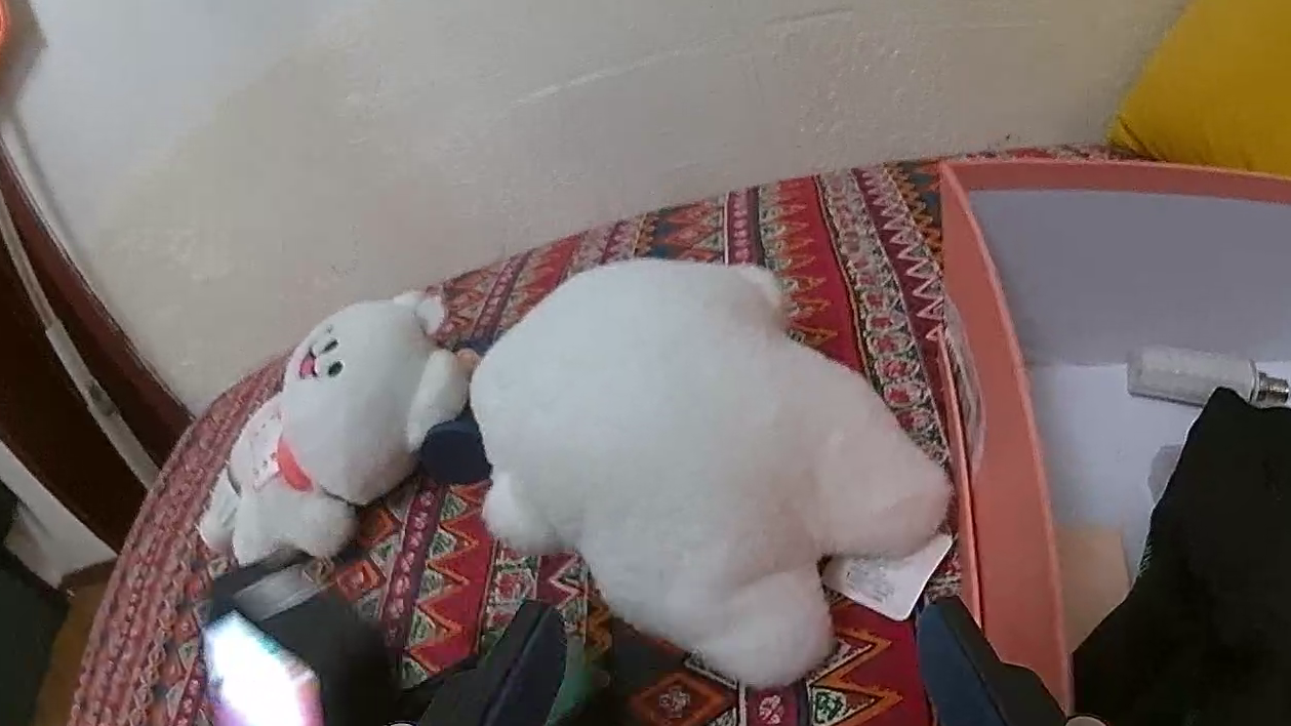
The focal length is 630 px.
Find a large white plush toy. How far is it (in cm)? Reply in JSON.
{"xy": [695, 450], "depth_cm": 23.0}
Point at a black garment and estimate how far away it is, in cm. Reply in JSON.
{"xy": [1259, 553], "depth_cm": 17.4}
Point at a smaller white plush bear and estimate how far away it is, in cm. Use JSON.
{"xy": [347, 430], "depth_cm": 31.7}
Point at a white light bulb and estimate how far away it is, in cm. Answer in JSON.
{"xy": [1208, 373], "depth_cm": 25.5}
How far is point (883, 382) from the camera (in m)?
0.33
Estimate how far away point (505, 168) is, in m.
0.53
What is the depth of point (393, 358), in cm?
32.7
